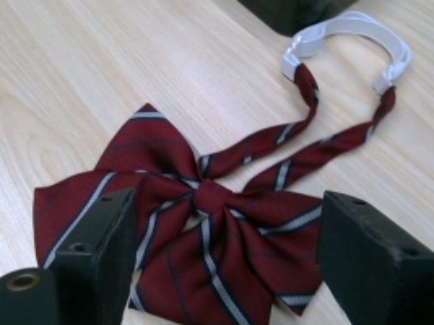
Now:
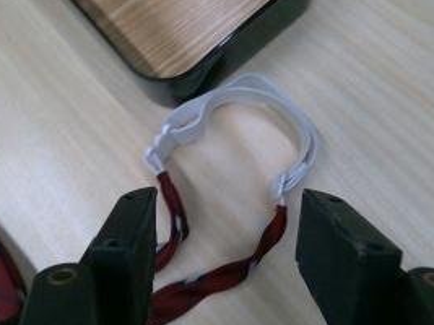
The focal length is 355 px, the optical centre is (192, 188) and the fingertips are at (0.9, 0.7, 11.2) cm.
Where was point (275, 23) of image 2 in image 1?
out of view
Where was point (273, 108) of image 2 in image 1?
[370, 36]
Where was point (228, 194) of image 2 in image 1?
[341, 91]
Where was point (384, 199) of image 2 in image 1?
out of view
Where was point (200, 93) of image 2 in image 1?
[319, 22]
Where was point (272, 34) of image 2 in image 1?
out of view
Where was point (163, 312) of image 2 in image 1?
[304, 165]
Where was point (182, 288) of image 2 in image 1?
[319, 146]
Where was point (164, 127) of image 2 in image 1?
[298, 38]
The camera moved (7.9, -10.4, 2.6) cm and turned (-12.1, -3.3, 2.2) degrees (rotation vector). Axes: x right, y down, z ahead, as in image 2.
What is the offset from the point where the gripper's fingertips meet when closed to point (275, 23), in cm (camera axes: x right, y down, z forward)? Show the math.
Match in image 1: out of view, so can't triangulate
Depth ~ 15.3 cm
Right of the camera = (x - centre x) * depth / focal length = (275 - 192) * 15.3 / 355 = 3.6 cm
Down from the camera = (y - centre y) * depth / focal length = (23 - 188) * 15.3 / 355 = -7.1 cm
From the fingertips = (right, down, depth) - fingertips = (3.6, -7.1, 15.3) - (0.9, 0.7, 11.2) = (2.7, -7.8, 4.1) cm
Between the fingers? no
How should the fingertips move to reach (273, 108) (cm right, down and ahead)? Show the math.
Match in image 1: (370, 36)
Lens distortion: small
Without the rotation = (370, 36) rotated by (12.1, 3.3, -2.2) degrees = (414, -79)
Disparity in y = -79 - 108 = -187 px
Pixels from centre = -79 - 188 = -267 px
Depth = (focal length * move down - pixels from centre * move ahead) / disparity = (355 * (-10.4) - (-267) * 2.6) / (-187) = (-3692 - (-694.2)) / (-187) = -2997.8 / (-187) = 16.0 cm
Right of the camera = (x - centre x) * depth / focal length = (273 - 192) * 16.0 / 355 = 3.7 cm
Down from the camera = (y - centre y) * depth / focal length = (108 - 188) * 16.0 / 355 = -3.6 cm
From the fingertips = (right, down, depth) - fingertips = (3.7, -3.6, 16.0) - (0.9, 0.7, 11.2) = (2.8, -4.3, 4.8) cm
Between the fingers? no
